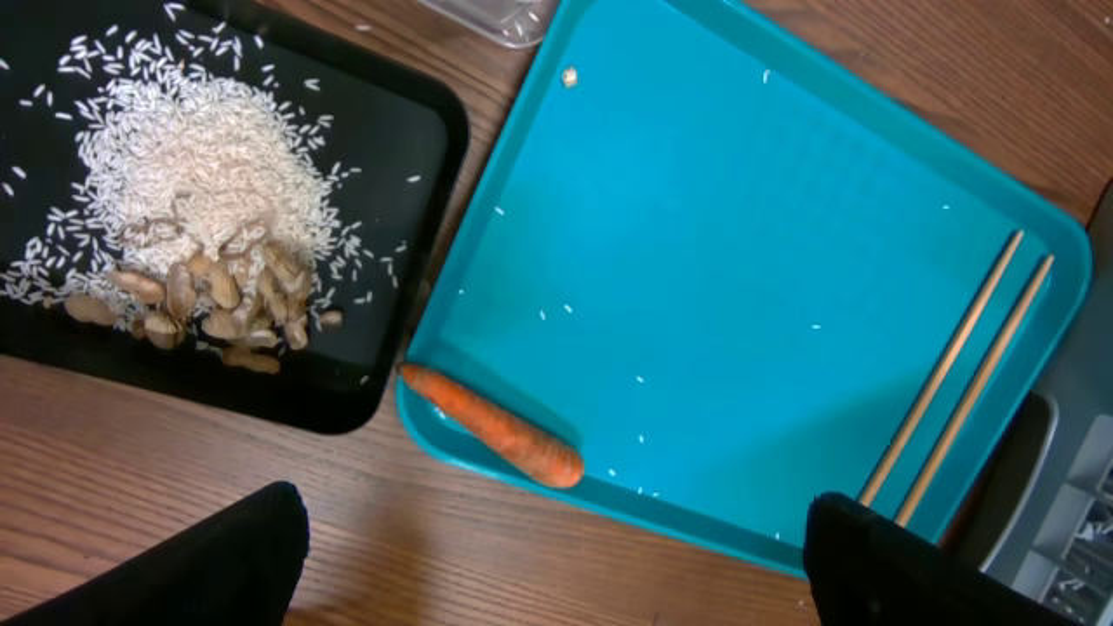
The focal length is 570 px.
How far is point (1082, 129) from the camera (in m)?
0.38
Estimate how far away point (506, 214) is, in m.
0.32
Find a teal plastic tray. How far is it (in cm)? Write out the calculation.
Position in the image: (733, 237)
Opposite edges: (650, 527), (855, 78)
Size in pixels = √((855 − 650)² + (527 − 78)²) = 494 px
True size ≈ 30.1 cm
Depth = focal length × true size ÷ size in pixels = 570 × 30.1 ÷ 494 = 34.7 cm
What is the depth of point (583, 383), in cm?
34.8
